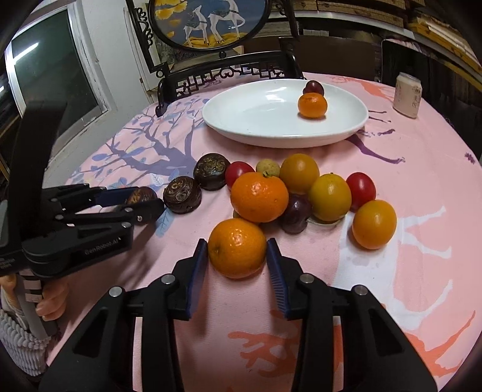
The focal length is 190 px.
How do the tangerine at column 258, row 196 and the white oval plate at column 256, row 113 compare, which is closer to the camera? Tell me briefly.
That's the tangerine.
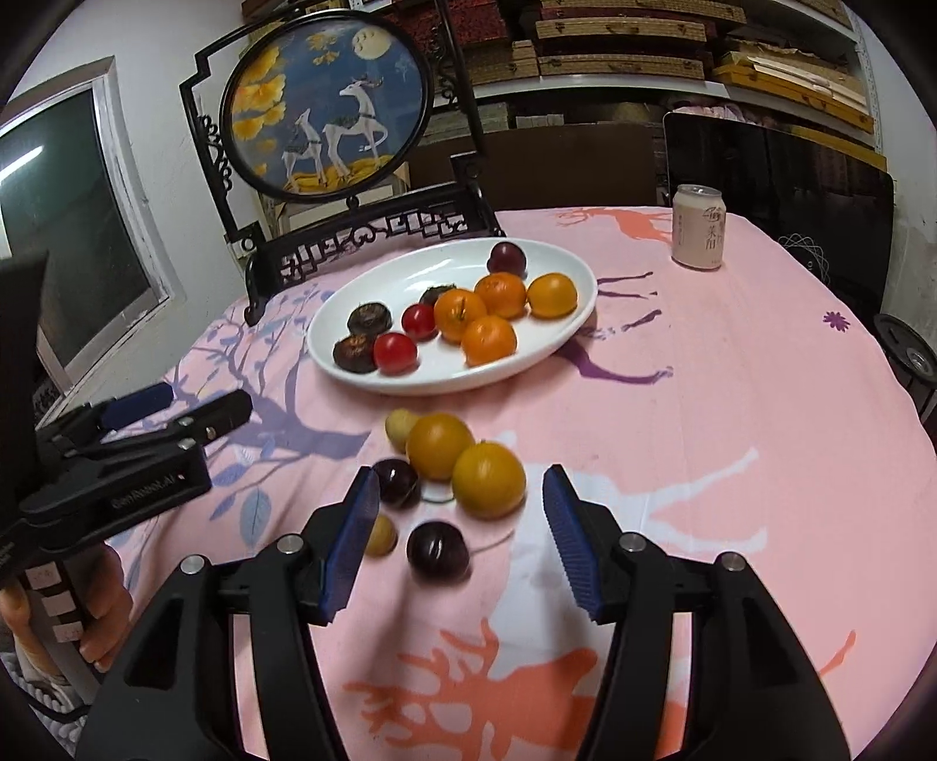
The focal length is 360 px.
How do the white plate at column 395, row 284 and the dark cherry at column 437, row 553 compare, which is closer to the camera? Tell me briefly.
That's the dark cherry.
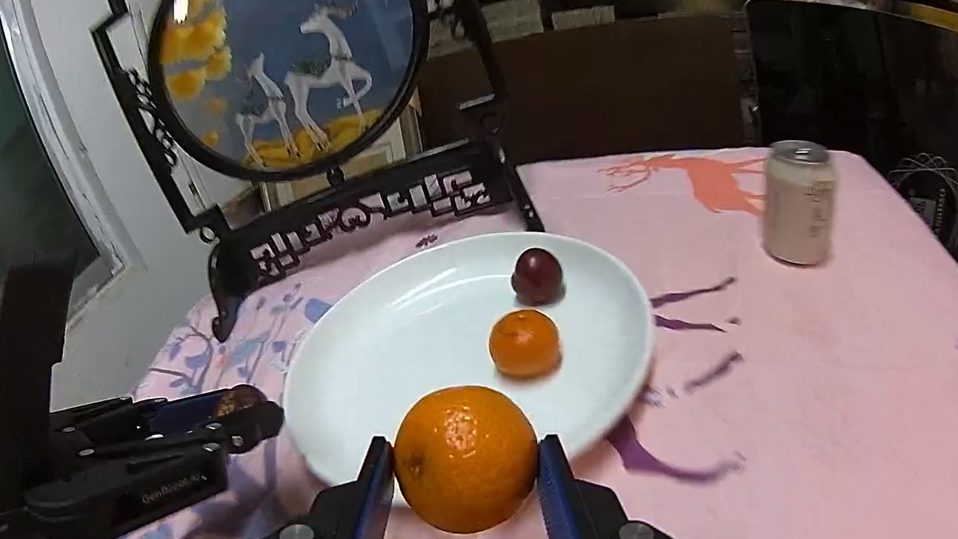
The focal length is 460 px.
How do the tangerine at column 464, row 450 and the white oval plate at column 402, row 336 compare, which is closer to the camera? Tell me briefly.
That's the tangerine.
